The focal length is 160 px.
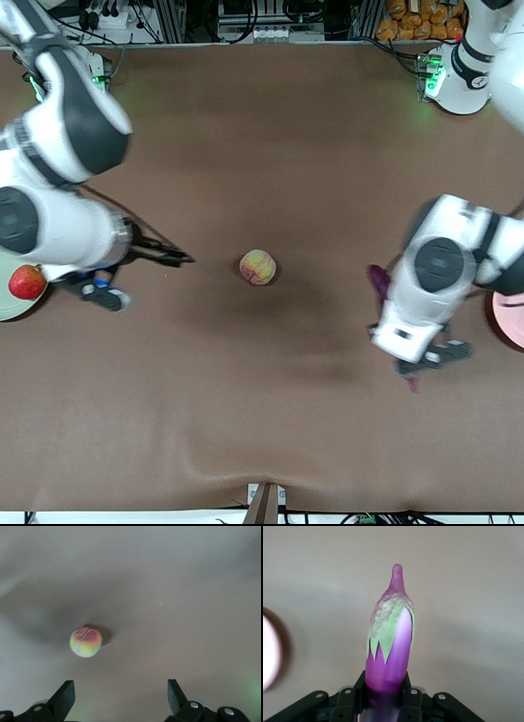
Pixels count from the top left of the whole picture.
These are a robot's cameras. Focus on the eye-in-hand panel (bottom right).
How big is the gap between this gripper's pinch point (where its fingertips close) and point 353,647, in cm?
16.6

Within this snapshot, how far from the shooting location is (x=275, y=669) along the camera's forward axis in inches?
12.54

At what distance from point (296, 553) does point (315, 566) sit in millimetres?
49

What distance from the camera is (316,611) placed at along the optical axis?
0.317 metres

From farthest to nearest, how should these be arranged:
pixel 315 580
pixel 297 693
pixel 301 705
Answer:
pixel 297 693
pixel 315 580
pixel 301 705

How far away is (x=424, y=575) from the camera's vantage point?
0.286 metres

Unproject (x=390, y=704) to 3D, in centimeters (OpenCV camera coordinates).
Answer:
(-0.3, 5.9, 11.9)

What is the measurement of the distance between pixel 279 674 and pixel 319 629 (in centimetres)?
13.8

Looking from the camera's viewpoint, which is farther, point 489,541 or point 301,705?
point 489,541

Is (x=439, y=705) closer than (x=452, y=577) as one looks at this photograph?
Yes

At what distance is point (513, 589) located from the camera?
26.9cm

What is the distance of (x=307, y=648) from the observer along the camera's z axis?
324mm

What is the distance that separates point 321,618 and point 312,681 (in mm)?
133

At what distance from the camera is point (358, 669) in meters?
0.314

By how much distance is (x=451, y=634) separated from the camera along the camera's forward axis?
0.945 ft

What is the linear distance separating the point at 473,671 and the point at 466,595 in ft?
0.457

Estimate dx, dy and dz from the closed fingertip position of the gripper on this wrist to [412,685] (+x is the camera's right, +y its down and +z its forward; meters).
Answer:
(0.044, 0.052, 0.139)

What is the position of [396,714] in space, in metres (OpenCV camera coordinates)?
(0.001, 0.069, 0.122)

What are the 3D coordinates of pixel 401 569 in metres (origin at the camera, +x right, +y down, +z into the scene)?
(0.006, -0.051, 0.141)

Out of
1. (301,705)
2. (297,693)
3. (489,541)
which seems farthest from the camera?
(297,693)

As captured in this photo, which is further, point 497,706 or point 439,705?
point 497,706

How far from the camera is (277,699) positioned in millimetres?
341

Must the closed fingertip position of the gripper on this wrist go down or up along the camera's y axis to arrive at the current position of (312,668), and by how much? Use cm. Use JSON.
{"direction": "down", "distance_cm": 2.6}

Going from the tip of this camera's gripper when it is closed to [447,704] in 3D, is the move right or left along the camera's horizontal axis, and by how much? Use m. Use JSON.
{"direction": "right", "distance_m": 0.045}

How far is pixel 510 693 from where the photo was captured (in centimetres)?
28.3

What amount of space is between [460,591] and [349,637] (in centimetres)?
22.5

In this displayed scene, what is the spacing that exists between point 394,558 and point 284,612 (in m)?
0.251
